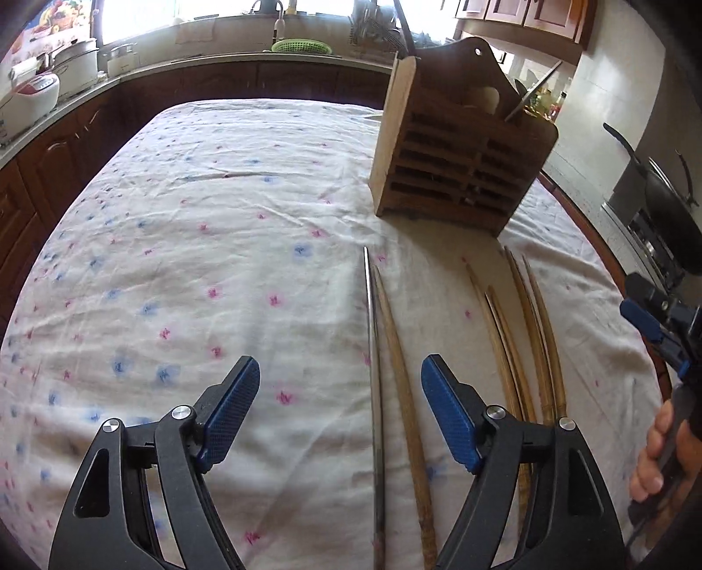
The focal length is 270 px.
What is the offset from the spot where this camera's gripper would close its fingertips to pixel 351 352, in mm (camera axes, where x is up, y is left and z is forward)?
(0, -8, 13)

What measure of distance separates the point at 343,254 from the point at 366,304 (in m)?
0.042

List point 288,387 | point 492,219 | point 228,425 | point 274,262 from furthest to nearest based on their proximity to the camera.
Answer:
point 492,219 > point 274,262 > point 288,387 > point 228,425

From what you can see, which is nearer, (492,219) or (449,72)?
(449,72)

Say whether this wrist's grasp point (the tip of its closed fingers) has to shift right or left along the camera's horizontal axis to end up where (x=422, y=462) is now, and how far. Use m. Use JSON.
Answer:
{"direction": "right", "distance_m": 0.043}

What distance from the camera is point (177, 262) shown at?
15.9 cm

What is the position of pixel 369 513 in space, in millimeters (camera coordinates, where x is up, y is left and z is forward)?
(-104, -15, 92)

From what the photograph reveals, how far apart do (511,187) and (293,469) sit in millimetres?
267

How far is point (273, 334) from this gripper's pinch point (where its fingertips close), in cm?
3.8

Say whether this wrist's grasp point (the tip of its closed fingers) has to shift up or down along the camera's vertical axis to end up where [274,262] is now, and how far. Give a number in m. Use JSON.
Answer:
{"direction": "up", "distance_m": 0.051}

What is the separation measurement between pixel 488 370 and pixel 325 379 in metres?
0.104

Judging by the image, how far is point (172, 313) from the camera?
0.448 ft

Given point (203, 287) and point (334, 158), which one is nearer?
point (203, 287)

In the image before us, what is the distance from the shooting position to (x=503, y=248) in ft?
0.778

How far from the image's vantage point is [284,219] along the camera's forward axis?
0.200 meters

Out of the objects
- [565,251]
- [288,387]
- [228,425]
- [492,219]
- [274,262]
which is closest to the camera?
[228,425]

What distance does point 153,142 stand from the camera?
26.9 cm

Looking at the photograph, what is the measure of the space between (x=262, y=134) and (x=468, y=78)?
25.2 cm

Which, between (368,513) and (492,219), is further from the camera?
(492,219)

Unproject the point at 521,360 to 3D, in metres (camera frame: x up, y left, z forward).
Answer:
(-0.052, -0.132, 0.157)

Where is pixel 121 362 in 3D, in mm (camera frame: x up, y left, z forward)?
(-41, 120, 111)

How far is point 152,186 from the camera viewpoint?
20.6 cm

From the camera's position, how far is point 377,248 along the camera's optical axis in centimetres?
19.8

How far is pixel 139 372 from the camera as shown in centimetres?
11.1

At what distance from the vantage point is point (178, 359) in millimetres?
122

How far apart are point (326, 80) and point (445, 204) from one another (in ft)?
3.632

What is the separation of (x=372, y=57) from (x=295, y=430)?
1.667 m
